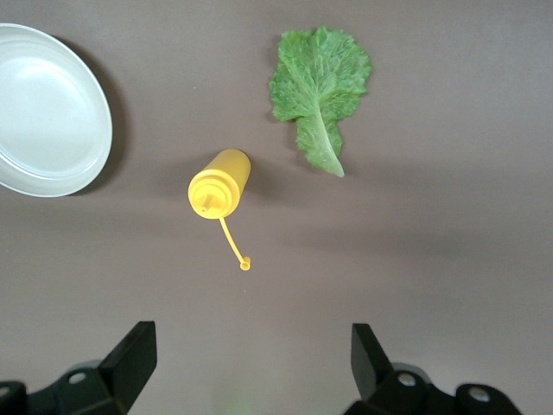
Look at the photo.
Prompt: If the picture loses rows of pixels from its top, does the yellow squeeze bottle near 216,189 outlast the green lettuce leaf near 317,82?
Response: yes

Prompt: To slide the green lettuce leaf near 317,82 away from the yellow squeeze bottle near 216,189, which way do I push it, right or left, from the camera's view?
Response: right

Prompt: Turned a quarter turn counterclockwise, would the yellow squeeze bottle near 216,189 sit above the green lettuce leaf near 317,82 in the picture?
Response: no

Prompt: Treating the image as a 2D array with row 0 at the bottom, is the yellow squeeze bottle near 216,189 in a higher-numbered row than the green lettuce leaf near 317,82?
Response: no

